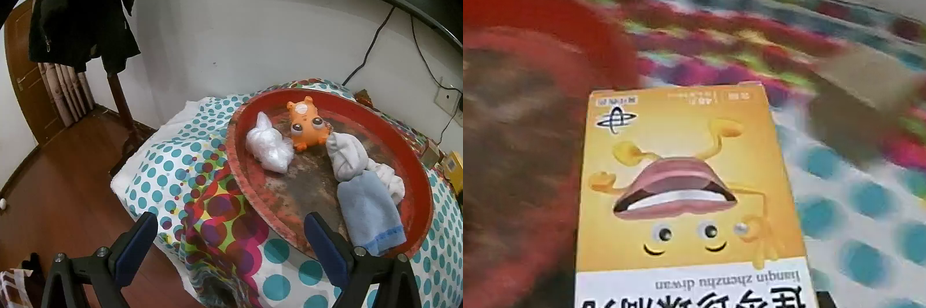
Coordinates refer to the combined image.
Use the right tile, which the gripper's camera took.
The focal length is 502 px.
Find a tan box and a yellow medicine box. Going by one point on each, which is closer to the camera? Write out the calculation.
Tan box: pixel (862, 92), depth ≈ 24.0 cm
Yellow medicine box: pixel (690, 248), depth ≈ 10.8 cm
Depths: 10.8 < 24.0
Answer: yellow medicine box
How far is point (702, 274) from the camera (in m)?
0.104
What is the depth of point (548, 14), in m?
0.351
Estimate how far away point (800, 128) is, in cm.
28.6
